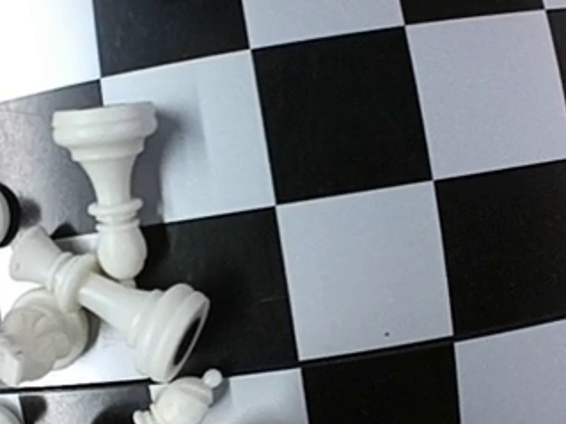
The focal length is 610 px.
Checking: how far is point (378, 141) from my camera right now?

That's 0.118 m.

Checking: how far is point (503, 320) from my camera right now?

That's 0.118 m.

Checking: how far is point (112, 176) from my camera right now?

That's 0.109 m.

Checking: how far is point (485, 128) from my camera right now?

That's 0.117 m.

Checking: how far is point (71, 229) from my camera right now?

That's 0.121 m.

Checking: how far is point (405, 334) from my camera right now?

That's 0.119 m.

